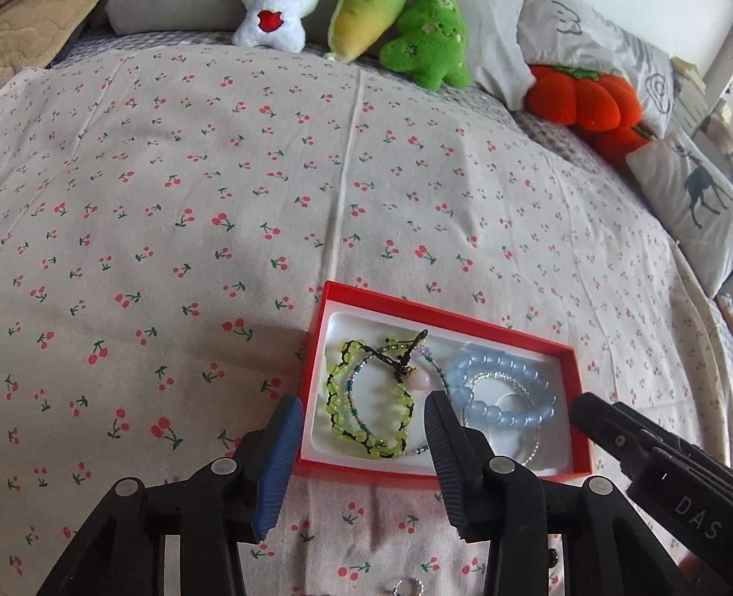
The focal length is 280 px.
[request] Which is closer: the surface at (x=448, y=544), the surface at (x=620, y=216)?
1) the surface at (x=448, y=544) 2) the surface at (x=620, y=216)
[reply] 1
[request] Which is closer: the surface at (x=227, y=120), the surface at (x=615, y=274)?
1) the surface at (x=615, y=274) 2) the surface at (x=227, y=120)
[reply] 2
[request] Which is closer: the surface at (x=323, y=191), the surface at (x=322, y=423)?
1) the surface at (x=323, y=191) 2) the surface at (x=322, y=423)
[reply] 2
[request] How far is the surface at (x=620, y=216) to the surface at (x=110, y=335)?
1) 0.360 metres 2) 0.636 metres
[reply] 2
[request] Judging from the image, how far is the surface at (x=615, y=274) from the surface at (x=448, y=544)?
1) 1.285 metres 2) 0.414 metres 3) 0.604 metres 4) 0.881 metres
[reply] 2
